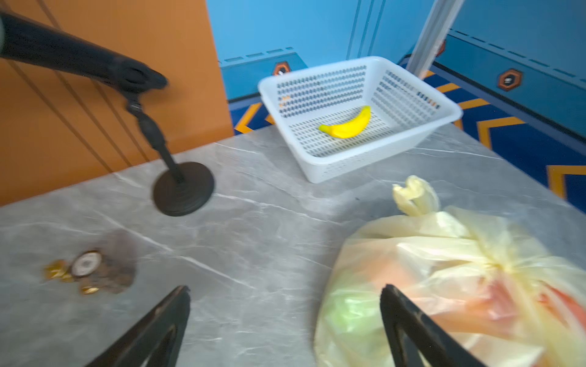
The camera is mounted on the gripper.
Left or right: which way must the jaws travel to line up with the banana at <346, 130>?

Right

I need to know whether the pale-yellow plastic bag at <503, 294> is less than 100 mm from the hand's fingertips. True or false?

False

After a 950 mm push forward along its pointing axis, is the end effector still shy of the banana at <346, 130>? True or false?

False

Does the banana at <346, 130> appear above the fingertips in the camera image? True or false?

True

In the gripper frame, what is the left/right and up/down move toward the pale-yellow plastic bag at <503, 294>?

Right: 195 mm, down: 79 mm

